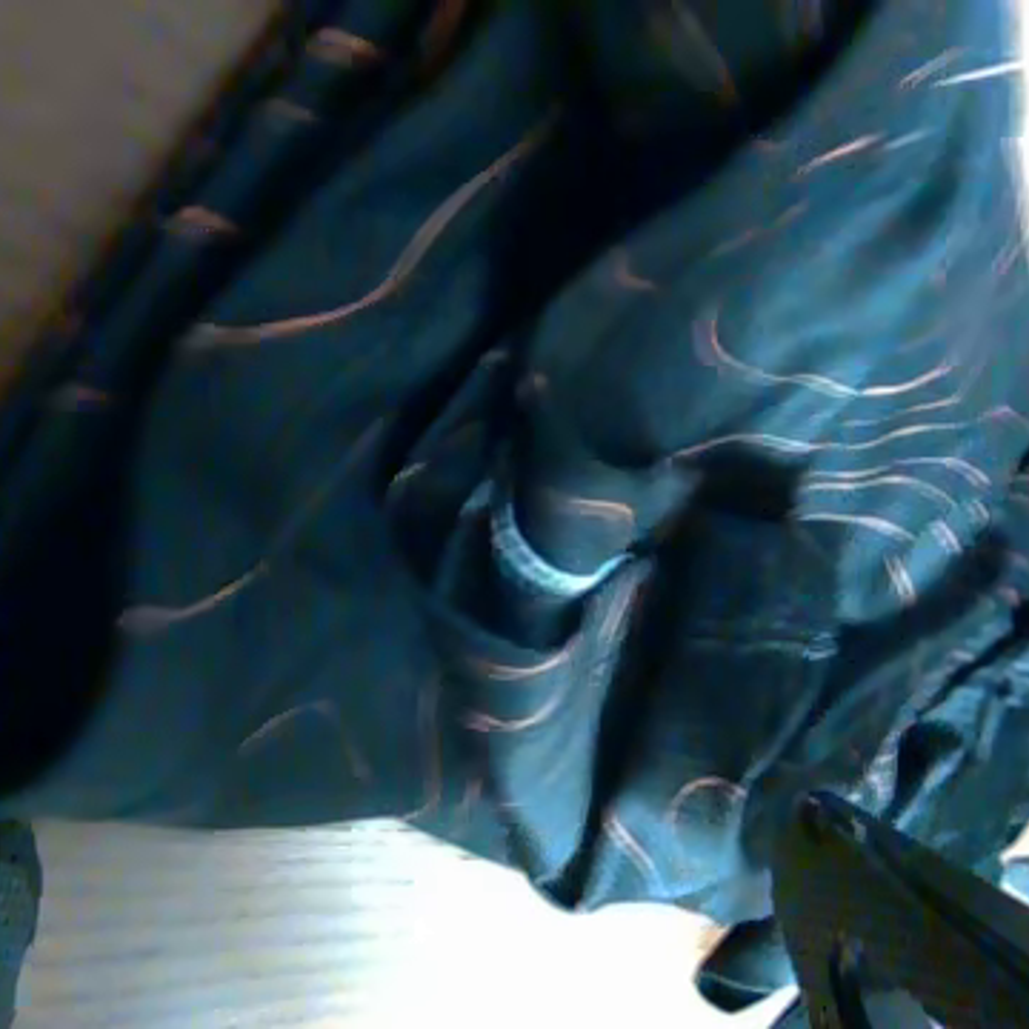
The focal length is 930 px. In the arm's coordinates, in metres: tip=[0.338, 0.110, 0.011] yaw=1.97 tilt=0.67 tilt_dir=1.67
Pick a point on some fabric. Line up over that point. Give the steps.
Fabric: at (553, 513)
Spot straight below the gripper: (313, 747)
Error right in the image ≈ 0.030 m
Error up in the image ≈ 0.023 m
Image right, in the arm's axes = (cos(yaw), sin(yaw)) = (cos(1.97), sin(1.97)) = (-0.389, 0.921)
Image up, in the arm's axes = (-sin(yaw), cos(yaw)) = (-0.921, -0.389)
Move = error right * image right + error up * image up = 0.030 * (-0.389, 0.921) + 0.023 * (-0.921, -0.389) = (-0.033, 0.019) m
Target = tip + move = (0.338, 0.110) + (-0.033, 0.019) = (0.305, 0.129) m
Distance to move = sqrt((-0.033)^2 + 0.019^2) = 0.038 m
Lined up to begin with (within 0.02 m)? 0.038 >= 0.02, so no
